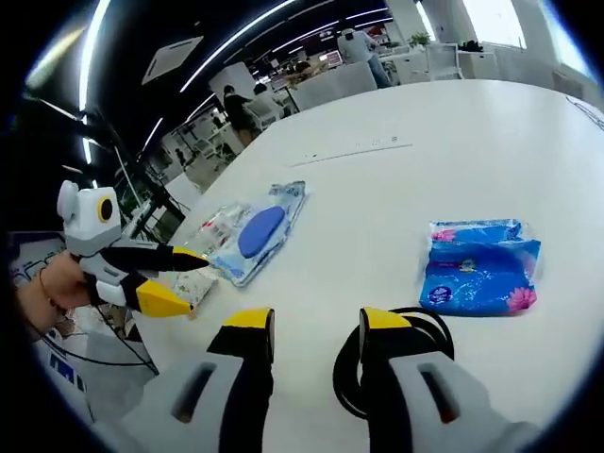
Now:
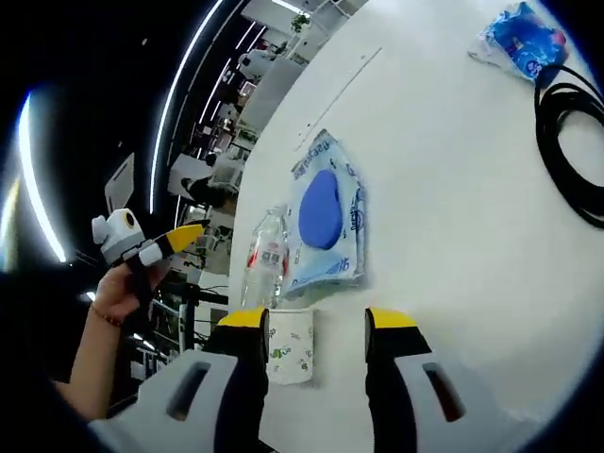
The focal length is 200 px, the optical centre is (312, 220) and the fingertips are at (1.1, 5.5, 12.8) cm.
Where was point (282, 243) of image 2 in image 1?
[230, 228]
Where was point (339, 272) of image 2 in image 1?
[234, 275]
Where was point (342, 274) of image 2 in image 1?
[234, 278]
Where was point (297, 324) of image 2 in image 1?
[201, 281]
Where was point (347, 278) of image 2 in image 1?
[234, 282]
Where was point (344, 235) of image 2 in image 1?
[253, 259]
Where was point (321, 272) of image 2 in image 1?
[230, 266]
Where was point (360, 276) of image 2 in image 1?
[242, 286]
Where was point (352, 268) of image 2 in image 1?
[240, 279]
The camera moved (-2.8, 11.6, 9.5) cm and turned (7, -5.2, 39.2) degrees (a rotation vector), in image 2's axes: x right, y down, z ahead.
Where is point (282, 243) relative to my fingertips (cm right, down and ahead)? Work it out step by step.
Match in image 1: (230, 228)
Lens distortion: too large to triangulate
Depth: about 28.2 cm
Right of the camera: about -4.3 cm
Down from the camera: about 3.4 cm
From the fingertips = (right, down, depth) - fingertips = (-4.3, 3.4, 28.2) - (1.1, 5.5, 12.8) = (-5.4, -2.1, 15.4) cm
Is that point where the fingertips would close? no
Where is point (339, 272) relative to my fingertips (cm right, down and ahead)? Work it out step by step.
Match in image 1: (234, 275)
Lens distortion: too large to triangulate
Depth: about 17.4 cm
Right of the camera: about 2.4 cm
Down from the camera: about 4.7 cm
From the fingertips = (right, down, depth) - fingertips = (2.4, 4.7, 17.4) - (1.1, 5.5, 12.8) = (1.3, -0.8, 4.6) cm
Is that point where the fingertips would close? no
